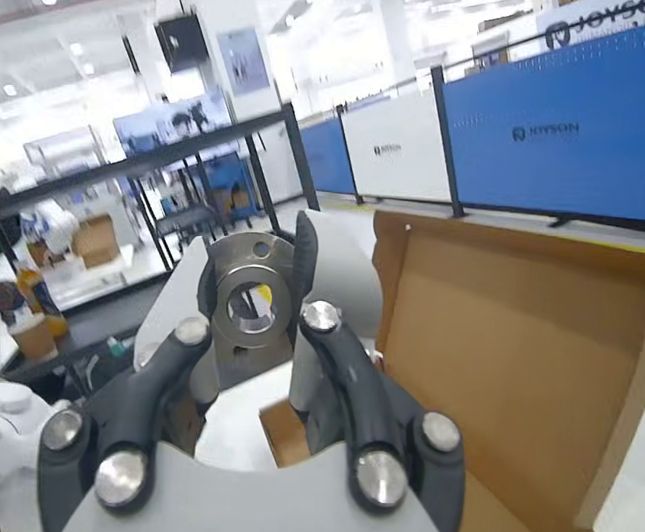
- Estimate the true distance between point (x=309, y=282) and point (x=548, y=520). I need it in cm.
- approx. 37.9 centimeters
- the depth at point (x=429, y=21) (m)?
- approx. 5.076 meters
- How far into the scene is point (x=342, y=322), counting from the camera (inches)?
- approx. 3.5 inches
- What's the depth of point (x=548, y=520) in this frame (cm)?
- approx. 33.9 centimeters
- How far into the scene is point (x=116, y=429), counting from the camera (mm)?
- approx. 64 millimeters
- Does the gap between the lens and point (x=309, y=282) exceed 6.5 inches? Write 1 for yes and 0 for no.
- 0
